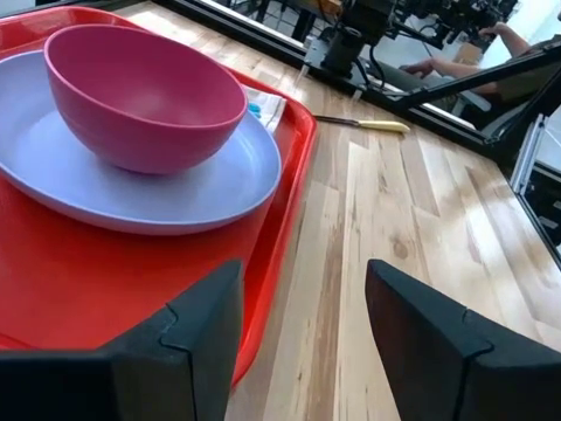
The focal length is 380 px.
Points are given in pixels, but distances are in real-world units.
[INFO] distance between point column 428, row 103 and point column 434, row 201: 336 millimetres.
[INFO] point column 434, row 201 depth (from camera): 513 millimetres.
[INFO] camera-nearest of point column 149, row 298 and point column 270, row 244: Point column 149, row 298.
[INFO] larger camera distance point column 428, row 103 or point column 48, row 237: Point column 428, row 103.
[INFO] range to point column 129, row 259: 257 millimetres.
